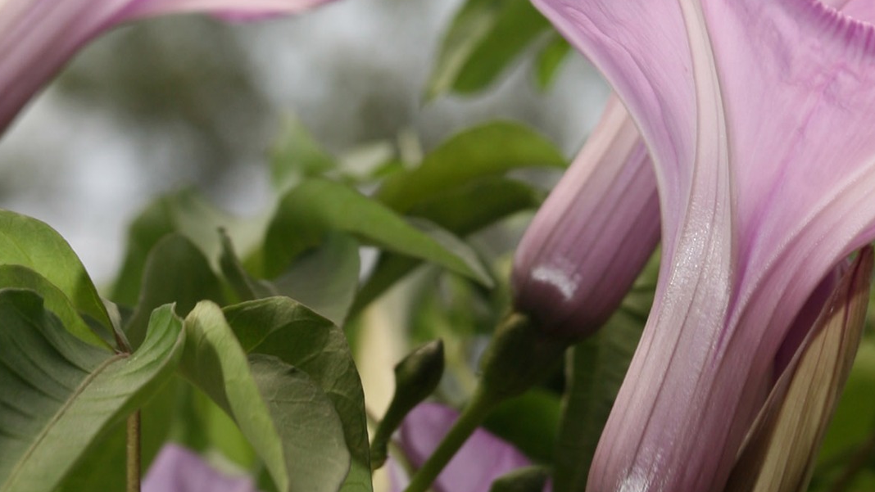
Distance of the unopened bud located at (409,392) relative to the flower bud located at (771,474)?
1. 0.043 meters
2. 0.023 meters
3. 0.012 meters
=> 1. 0.043 meters
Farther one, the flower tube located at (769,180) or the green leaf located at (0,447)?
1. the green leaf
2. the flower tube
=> 2. the flower tube
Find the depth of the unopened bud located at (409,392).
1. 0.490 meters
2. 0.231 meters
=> 2. 0.231 meters
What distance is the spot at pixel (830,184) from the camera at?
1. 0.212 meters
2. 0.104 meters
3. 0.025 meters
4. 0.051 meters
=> 1. 0.212 meters
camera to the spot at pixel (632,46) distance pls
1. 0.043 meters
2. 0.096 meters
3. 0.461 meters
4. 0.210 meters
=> 4. 0.210 meters
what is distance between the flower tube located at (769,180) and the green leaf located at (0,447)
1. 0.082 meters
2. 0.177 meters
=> 1. 0.082 meters
